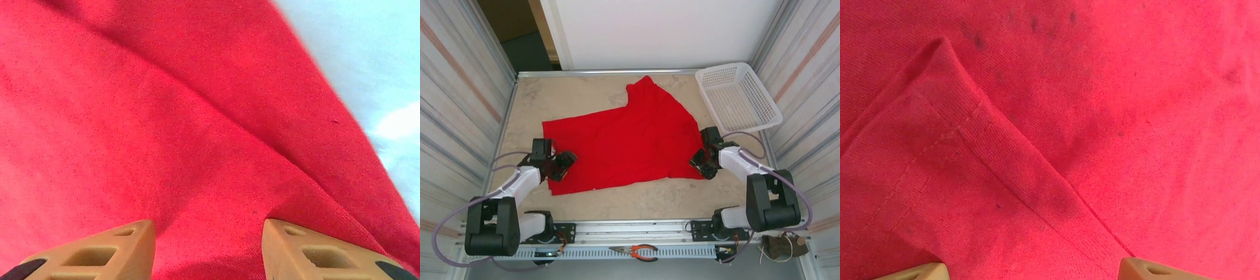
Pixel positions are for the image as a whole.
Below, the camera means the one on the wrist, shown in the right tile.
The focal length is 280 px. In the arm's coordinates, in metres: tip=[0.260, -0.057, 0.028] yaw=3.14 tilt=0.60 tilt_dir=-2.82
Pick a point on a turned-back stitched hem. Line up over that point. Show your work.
Turned-back stitched hem: pixel (981, 143)
Where the gripper would land: (1019, 261)
Error right in the image ~ -0.012 m
Error up in the image ~ 0.044 m
Image right, in the arm's axes = (cos(yaw), sin(yaw)) = (cos(3.14), sin(3.14)) = (-1.000, 0.002)
Image up, in the arm's axes = (-sin(yaw), cos(yaw)) = (-0.002, -1.000)
Move = error right * image right + error up * image up = -0.012 * (-1.000, 0.002) + 0.044 * (-0.002, -1.000) = (0.012, -0.044) m
Target = tip + move = (0.260, -0.057) + (0.012, -0.044) = (0.272, -0.101) m
Distance to move = sqrt(0.012**2 + (-0.044)**2) = 0.046 m
Lined up already (within 0.02 m)? 0.046 >= 0.02, so no
